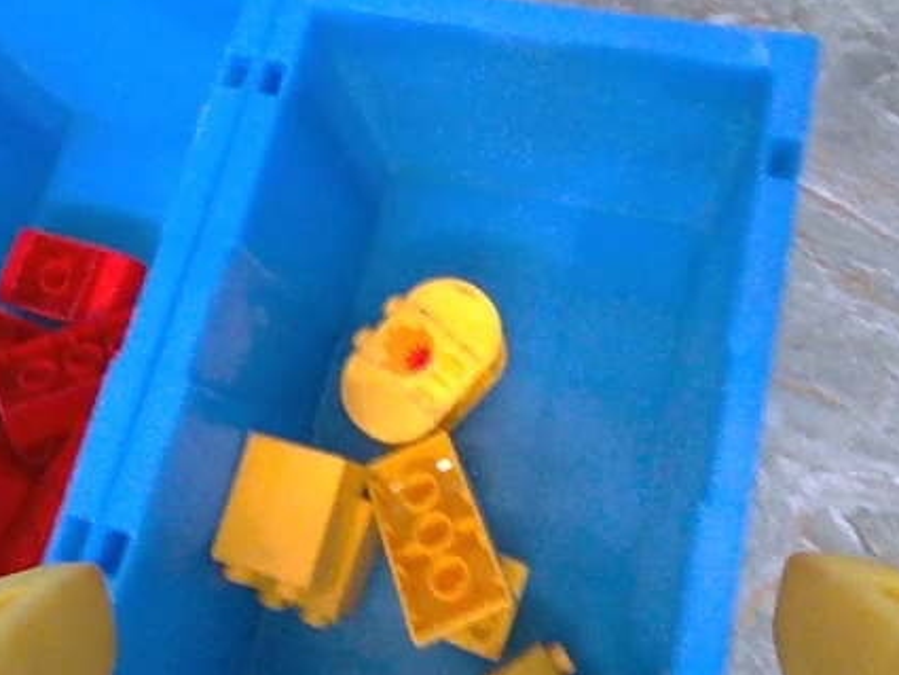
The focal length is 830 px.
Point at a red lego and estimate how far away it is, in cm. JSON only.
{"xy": [68, 280], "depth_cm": 32.7}
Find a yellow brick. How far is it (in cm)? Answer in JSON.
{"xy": [441, 551], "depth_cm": 25.5}
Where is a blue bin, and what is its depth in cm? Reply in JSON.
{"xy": [309, 147], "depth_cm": 26.2}
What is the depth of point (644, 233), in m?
0.321
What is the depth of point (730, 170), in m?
0.267
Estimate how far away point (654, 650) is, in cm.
21.6
